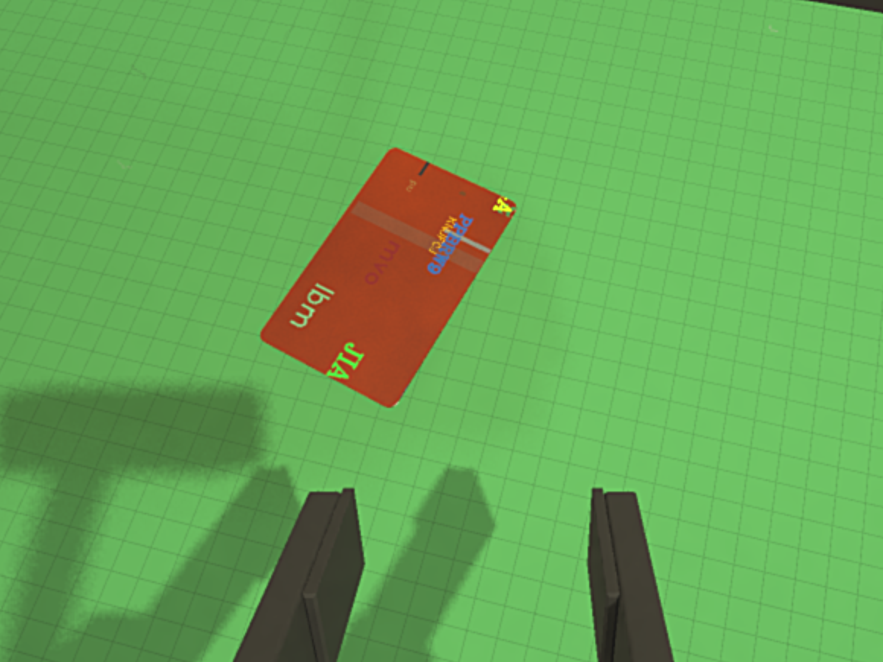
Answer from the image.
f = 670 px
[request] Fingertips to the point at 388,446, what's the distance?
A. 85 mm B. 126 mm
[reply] A.
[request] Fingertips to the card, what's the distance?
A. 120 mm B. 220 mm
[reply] A.
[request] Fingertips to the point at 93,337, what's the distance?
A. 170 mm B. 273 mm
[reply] A.
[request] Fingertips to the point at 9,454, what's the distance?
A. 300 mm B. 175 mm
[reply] B.
